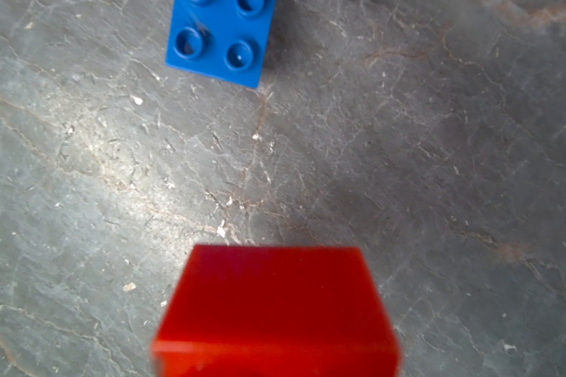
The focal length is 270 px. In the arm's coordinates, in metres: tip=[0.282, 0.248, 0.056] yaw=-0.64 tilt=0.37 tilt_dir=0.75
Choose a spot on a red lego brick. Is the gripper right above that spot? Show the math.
Red lego brick: pixel (232, 321)
Going straight down, the gripper lands at: (267, 249)
Error right in the picture ≈ -0.012 m
Error up in the picture ≈ 0.019 m, ignoring height (the point only appears below the landing spot because of the viewpoint)
Picture right, in the arm's axes = (cos(yaw), sin(yaw)) = (cos(-0.64), sin(-0.64)) = (0.802, -0.597)
Picture up, in the arm's axes = (-sin(yaw), cos(yaw)) = (0.597, 0.802)
Move = error right · picture right + error up · picture up = -0.012 · (0.802, -0.597) + 0.019 · (0.597, 0.802) = (0.002, 0.022) m
Target = tip + move = (0.282, 0.248) + (0.002, 0.022) = (0.284, 0.270) m
Length of the move = √(0.002² + 0.022²) = 0.022 m
Lined up (within 0.02 m)? 0.022 ≥ 0.02, so no
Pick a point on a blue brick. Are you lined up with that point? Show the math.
Blue brick: pixel (224, 1)
Going straight down, the gripper lands at: (267, 249)
Error right in the picture ≈ -0.016 m
Error up in the picture ≈ 0.097 m
Picture right, in the arm's axes = (cos(yaw), sin(yaw)) = (cos(-0.64), sin(-0.64)) = (0.802, -0.597)
Picture up, in the arm's axes = (-sin(yaw), cos(yaw)) = (0.597, 0.802)
Move = error right · picture right + error up · picture up = -0.016 · (0.802, -0.597) + 0.097 · (0.597, 0.802) = (0.045, 0.087) m
Target = tip + move = (0.282, 0.248) + (0.045, 0.087) = (0.327, 0.335) m
Length of the move = √(0.045² + 0.087²) = 0.098 m
Lined up (within 0.02 m)? 0.098 ≥ 0.02, so no
